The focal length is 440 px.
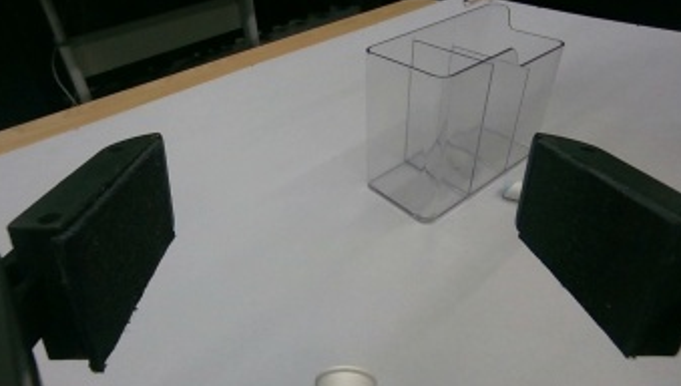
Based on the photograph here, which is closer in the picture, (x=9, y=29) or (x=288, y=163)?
(x=288, y=163)

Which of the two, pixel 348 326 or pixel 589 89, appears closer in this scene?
pixel 348 326

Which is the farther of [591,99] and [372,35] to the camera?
[372,35]

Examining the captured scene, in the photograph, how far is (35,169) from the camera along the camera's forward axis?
1.165 ft

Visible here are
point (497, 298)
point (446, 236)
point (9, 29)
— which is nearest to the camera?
point (497, 298)

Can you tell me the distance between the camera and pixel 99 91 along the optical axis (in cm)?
185.6

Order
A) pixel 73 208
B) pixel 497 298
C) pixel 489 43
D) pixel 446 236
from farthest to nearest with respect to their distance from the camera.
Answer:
pixel 489 43, pixel 446 236, pixel 497 298, pixel 73 208

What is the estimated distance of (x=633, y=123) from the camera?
37.5 cm

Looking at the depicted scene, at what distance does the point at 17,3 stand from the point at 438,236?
5.698 feet

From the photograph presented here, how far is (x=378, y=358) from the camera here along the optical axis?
21.6cm

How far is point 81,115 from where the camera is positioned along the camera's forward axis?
469 millimetres

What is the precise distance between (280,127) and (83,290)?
33.7cm

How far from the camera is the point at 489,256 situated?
0.27 metres

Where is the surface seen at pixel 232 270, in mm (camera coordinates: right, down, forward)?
(-66, 47, 263)

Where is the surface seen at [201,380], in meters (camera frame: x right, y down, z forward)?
(-0.067, 0.090, 0.209)

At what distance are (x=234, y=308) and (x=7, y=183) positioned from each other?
248 mm

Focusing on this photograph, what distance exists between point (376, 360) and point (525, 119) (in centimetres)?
19.2

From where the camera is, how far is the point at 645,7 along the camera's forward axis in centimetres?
75.9

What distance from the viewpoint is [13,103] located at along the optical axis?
1561mm

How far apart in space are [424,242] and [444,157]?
54mm

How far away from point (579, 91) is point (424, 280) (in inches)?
11.31

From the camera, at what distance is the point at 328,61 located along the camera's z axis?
51.0 centimetres

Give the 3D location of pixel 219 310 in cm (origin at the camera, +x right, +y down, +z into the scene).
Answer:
(-6.7, 6.5, 24.0)
